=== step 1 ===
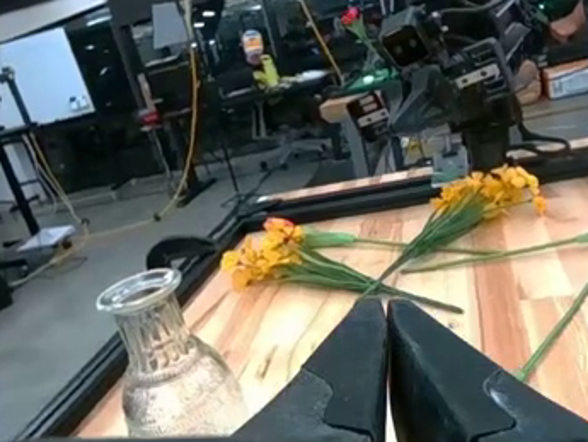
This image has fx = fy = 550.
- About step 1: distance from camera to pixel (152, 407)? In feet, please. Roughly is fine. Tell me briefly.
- It's roughly 1ft from the lens.
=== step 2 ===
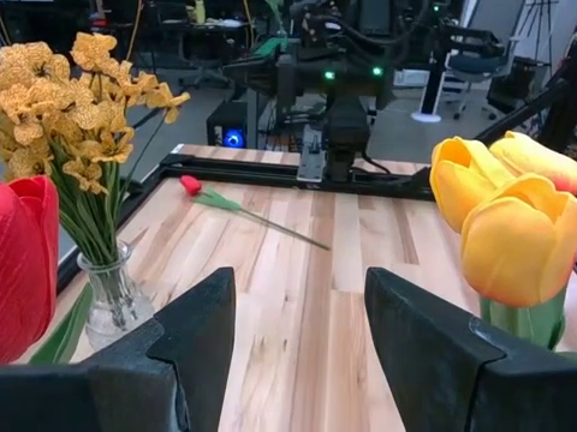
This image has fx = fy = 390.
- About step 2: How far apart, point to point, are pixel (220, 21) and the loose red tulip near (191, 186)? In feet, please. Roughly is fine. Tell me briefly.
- About 14ft, straight-line.
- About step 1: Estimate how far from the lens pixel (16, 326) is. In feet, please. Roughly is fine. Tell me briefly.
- Estimated at 10ft.
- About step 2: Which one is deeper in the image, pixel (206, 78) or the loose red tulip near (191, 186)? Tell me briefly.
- I'd go with pixel (206, 78).
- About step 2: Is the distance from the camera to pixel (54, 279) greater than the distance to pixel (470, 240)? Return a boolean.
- false
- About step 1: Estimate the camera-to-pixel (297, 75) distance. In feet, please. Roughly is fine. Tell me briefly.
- Its depth is about 15ft.
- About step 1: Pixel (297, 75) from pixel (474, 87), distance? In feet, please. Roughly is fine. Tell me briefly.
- My estimate is 13ft.
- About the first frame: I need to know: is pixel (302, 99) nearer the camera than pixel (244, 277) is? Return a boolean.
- false
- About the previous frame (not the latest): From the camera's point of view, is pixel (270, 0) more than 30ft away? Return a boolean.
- false
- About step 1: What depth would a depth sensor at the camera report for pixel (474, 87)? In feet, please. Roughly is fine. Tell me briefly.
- The camera is 2ft from pixel (474, 87).
